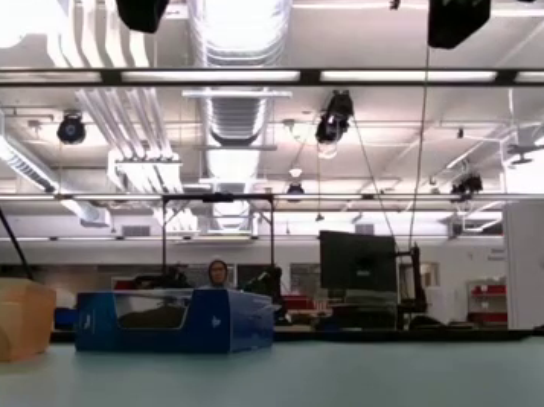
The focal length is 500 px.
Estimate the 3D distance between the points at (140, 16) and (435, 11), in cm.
21.6
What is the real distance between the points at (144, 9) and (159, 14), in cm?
1.0
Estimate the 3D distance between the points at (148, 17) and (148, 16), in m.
0.001
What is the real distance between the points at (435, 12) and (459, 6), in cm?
3.1
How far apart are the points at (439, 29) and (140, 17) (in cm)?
21.6
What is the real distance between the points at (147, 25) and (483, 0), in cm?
22.8
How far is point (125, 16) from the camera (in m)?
0.326
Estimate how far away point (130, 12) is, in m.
0.319
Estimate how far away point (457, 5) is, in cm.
33.9
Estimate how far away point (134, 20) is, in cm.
32.2
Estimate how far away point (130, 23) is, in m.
0.329
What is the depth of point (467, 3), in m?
0.336
